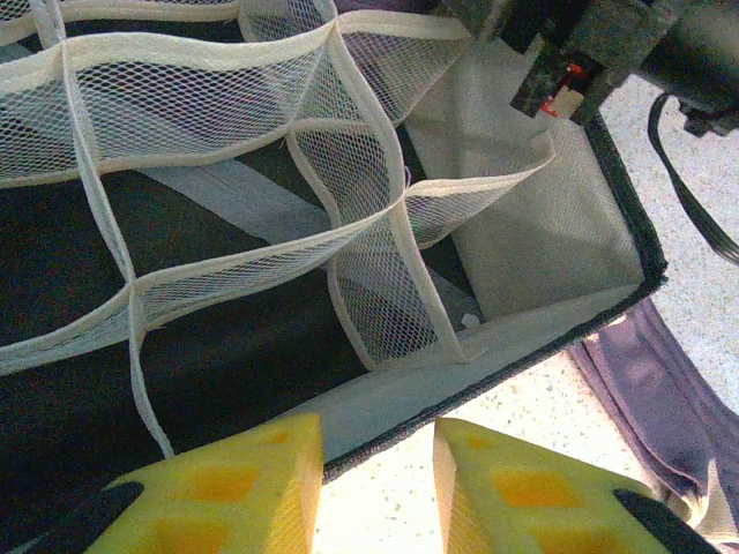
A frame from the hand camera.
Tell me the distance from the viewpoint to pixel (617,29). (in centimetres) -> 10.5 centimetres
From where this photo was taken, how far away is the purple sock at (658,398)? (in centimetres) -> 27.6 centimetres
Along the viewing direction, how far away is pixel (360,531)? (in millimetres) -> 194 millimetres
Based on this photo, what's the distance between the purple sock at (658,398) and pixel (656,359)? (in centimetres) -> 2.4 centimetres
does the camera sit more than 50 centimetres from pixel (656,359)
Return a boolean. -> false
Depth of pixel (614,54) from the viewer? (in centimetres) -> 11.0 centimetres
